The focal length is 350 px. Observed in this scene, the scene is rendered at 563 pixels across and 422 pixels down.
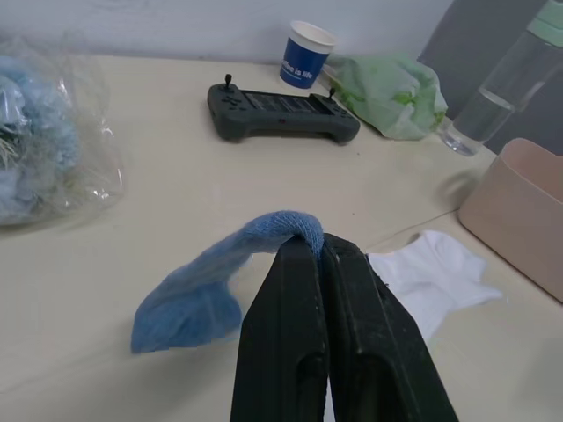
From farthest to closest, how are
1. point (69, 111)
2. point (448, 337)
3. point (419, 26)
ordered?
point (419, 26) > point (448, 337) > point (69, 111)

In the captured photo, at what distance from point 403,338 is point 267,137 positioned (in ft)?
1.394

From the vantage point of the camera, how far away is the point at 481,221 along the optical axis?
43.8 centimetres

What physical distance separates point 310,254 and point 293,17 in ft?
2.009

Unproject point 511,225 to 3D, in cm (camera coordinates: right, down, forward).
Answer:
(27.7, 1.9, 41.4)

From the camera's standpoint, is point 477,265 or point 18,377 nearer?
point 18,377

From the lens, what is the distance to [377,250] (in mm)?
368

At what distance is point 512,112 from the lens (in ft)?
1.913

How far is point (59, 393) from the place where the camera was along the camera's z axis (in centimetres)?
19.5

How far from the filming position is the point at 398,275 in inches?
12.84

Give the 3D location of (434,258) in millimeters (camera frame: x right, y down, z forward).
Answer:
(163, 53, 370)

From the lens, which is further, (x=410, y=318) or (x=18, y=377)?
(x=18, y=377)

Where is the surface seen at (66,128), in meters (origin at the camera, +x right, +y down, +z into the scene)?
(-0.152, -0.057, 0.242)

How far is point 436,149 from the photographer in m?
0.615

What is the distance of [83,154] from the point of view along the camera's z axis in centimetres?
26.3

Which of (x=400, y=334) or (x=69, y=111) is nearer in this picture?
(x=400, y=334)

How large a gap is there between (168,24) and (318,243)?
1.697 ft

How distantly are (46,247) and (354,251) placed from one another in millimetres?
261

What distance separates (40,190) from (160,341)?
0.427 feet

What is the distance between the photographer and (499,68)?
1.857ft

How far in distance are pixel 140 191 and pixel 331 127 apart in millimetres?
274

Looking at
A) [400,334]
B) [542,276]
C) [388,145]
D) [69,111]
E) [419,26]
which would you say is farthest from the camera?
[419,26]

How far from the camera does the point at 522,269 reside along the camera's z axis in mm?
420
